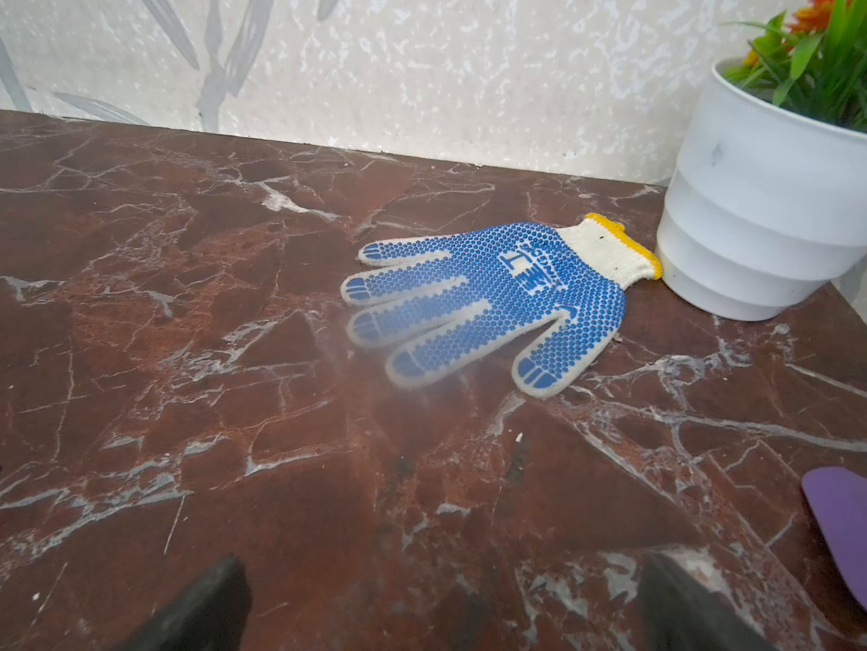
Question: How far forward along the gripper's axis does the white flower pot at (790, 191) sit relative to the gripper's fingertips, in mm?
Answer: Roughly 150 mm ahead of the tips.

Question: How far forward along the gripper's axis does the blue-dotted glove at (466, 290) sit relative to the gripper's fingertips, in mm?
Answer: Roughly 189 mm ahead of the tips.

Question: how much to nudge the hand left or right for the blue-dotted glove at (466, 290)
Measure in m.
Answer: Something like 0.013 m right.

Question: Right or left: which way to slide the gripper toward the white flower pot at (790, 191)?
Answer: That's right.

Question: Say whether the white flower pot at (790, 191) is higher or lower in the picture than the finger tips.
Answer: In the picture, the white flower pot at (790, 191) appears higher than the finger tips.

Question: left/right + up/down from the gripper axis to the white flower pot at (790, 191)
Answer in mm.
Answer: You'd move 172 mm right and 63 mm up.

